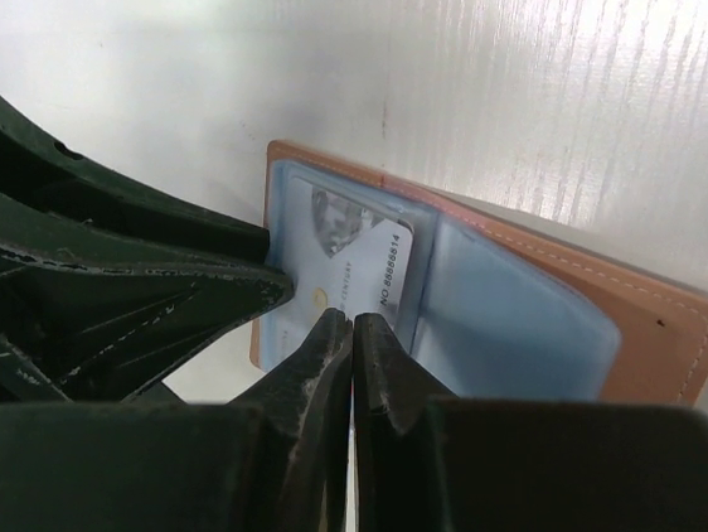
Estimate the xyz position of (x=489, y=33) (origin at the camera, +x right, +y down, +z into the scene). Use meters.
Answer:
(0.036, -0.062, 0.130)

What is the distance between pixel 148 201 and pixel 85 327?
4.6cm

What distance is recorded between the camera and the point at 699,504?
0.097ft

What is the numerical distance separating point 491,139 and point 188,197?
167 mm

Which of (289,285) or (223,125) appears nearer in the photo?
(289,285)

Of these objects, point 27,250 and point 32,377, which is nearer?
point 27,250

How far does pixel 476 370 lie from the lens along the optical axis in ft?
0.488

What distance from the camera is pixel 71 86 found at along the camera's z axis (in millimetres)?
321

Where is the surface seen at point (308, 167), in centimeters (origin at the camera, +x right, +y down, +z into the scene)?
(-1.6, -3.6, 17.9)

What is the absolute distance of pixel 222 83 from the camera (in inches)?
8.29

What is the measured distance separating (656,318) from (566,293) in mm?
21

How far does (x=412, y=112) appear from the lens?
151 millimetres

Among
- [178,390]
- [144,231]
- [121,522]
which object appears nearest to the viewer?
[121,522]

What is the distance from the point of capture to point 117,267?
0.464 feet

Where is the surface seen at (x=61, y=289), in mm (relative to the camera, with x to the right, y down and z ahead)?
(-84, 7, 143)

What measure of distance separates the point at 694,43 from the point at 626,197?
0.035 metres

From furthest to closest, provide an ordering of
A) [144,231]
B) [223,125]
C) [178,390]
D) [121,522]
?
[178,390] > [223,125] > [144,231] > [121,522]

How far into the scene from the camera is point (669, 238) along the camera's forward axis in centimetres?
11.3

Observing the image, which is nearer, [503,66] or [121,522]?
[121,522]

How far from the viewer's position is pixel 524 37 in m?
0.124

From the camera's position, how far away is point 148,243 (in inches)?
6.04

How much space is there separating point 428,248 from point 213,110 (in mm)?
126

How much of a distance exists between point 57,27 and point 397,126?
0.918 ft
